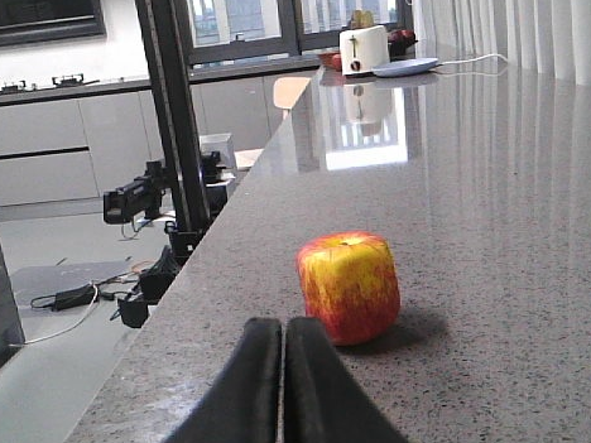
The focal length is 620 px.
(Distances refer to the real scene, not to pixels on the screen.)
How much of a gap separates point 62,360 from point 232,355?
2.367 meters

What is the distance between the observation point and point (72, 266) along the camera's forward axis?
3.278 m

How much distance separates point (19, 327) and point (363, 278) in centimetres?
235.9

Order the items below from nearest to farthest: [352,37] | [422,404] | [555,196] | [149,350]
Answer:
[422,404] → [149,350] → [555,196] → [352,37]

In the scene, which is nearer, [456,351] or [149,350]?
[456,351]

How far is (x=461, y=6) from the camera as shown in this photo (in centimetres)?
271.0

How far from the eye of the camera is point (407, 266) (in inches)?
20.34

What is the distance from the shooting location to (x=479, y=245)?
54.2 centimetres

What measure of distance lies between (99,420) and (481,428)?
0.211 metres

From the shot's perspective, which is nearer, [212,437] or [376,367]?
[212,437]

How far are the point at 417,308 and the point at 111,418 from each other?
214 mm

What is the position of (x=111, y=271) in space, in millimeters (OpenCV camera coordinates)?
(-926, 255, 3136)

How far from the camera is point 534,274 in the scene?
1.548 ft

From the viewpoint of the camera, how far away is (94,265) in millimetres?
3253

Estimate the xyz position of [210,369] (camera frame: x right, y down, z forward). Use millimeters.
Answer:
(-54, 94, 398)

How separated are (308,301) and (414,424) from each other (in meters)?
0.106

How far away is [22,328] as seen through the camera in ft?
8.005

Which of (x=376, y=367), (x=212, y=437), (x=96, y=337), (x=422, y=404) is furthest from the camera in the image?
(x=96, y=337)

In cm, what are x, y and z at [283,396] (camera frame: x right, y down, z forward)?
(-0.2, 3.0, 10.8)

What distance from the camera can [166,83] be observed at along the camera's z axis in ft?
6.783

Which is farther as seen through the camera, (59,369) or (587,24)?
(59,369)

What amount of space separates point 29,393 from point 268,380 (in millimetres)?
2223

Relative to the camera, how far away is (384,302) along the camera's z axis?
0.382m
